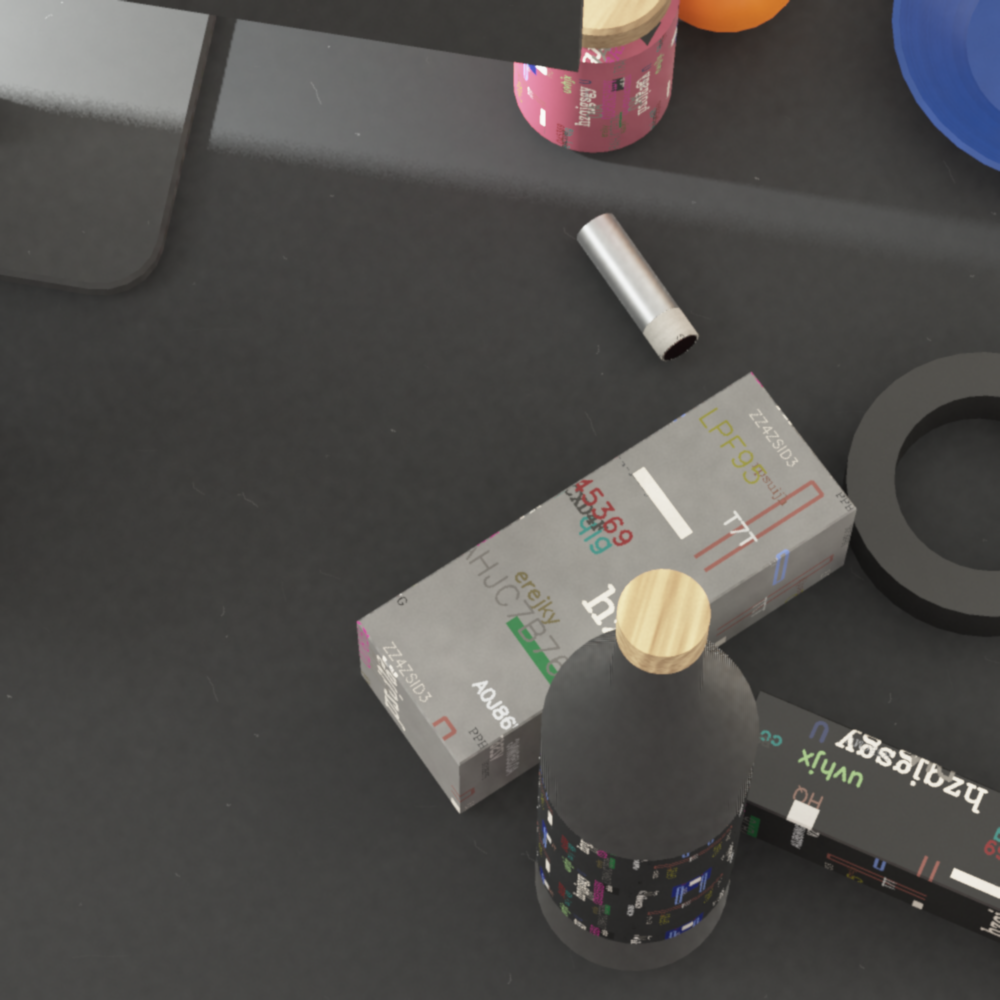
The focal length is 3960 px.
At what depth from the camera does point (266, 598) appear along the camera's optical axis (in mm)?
1596

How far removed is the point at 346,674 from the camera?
5.197 ft

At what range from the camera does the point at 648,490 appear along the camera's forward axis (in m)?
1.546

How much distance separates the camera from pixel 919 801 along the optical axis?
1.524 meters

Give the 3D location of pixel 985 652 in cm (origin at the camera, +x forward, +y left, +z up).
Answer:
(158.8, -19.5, -6.1)

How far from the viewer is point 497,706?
1513 millimetres

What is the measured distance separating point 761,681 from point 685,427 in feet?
0.359

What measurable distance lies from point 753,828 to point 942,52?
35.4 cm

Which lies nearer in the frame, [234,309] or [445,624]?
[445,624]

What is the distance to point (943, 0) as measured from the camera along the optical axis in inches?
66.35

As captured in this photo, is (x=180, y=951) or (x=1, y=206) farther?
(x=1, y=206)

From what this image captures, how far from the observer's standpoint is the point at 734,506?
154.3 cm

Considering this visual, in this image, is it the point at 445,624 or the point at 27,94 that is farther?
the point at 27,94

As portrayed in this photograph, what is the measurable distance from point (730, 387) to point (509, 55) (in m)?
0.157

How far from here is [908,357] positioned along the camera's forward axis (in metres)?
1.636

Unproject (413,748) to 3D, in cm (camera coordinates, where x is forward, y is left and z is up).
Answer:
(157.3, 3.4, -9.9)

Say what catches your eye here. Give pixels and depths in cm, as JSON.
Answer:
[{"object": "battery", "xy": [637, 287], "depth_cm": 162.8}]

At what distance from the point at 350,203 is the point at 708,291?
0.507 ft
